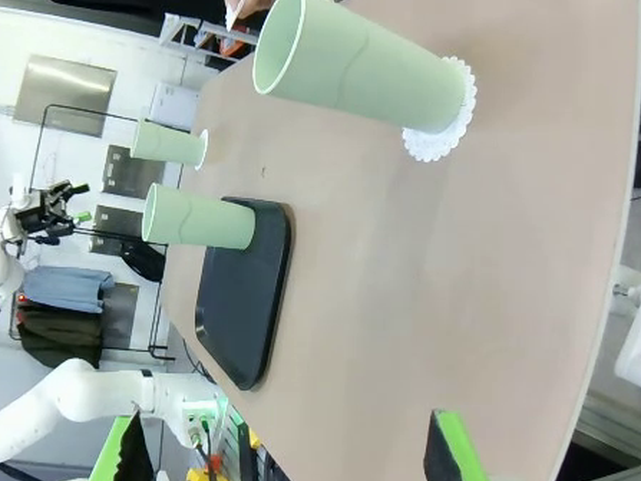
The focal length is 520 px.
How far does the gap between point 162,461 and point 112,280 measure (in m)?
1.717

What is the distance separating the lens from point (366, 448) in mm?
450

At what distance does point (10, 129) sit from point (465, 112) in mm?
4454

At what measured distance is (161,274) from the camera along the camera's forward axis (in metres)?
4.452

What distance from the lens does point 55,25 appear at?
3900 millimetres

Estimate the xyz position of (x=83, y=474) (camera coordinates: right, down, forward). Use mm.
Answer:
(-2220, 2195, 4218)

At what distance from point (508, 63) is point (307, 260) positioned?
0.333 m

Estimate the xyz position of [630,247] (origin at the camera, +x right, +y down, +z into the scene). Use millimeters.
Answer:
(736, 3, 1088)

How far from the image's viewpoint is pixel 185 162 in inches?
45.81

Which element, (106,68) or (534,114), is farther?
(106,68)

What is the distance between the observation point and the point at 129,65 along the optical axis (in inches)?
165.88

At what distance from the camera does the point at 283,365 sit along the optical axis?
625 millimetres

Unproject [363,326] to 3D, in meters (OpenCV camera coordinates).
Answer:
(0.042, 0.082, 0.495)

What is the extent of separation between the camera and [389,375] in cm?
44.5

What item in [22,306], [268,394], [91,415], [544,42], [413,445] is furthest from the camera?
[22,306]

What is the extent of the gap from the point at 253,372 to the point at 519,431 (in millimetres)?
429

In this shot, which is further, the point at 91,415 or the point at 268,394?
the point at 91,415

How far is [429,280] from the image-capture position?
0.424 metres

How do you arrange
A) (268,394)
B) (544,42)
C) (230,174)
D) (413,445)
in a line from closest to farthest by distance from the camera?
(544,42)
(413,445)
(268,394)
(230,174)

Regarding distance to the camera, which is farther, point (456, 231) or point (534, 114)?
point (456, 231)

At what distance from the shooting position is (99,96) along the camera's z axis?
4126 mm

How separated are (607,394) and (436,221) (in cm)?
95.0

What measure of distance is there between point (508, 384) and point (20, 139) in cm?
453.7
